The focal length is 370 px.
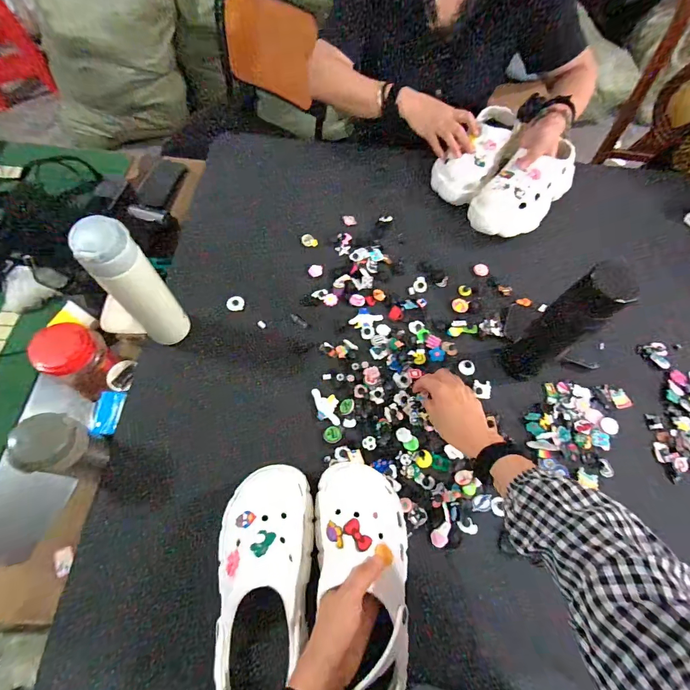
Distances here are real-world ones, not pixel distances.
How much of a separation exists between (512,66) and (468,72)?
4.68 inches

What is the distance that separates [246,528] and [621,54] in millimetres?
2700

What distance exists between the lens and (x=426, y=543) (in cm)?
50.3

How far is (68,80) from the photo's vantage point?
1.551m

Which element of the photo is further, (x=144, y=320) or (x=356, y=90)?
(x=356, y=90)

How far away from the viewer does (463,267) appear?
2.312ft

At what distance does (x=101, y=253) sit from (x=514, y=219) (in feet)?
2.184

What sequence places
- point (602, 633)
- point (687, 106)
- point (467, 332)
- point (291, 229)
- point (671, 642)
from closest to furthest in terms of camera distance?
point (671, 642) → point (602, 633) → point (467, 332) → point (291, 229) → point (687, 106)

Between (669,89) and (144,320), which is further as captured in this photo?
(669,89)

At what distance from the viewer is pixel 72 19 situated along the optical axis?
139.3cm

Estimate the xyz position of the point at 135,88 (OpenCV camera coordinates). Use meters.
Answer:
(-0.917, -1.120, 1.612)

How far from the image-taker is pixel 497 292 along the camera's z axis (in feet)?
2.226

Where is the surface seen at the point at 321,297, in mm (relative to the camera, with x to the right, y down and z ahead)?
(-42, -85, 661)

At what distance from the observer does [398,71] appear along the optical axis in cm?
81.8

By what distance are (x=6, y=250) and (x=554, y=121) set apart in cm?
115.9

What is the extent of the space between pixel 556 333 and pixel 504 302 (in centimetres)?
9.9

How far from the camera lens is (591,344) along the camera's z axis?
2.067 ft

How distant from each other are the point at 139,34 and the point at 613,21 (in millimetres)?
2324

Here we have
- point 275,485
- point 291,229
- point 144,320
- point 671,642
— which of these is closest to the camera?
point 671,642

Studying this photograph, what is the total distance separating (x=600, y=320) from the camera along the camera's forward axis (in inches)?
25.08

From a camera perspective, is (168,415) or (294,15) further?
(294,15)

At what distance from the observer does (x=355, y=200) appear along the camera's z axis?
0.763 meters

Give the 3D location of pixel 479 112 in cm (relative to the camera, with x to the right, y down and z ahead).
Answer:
(30.1, -52.0, 82.4)
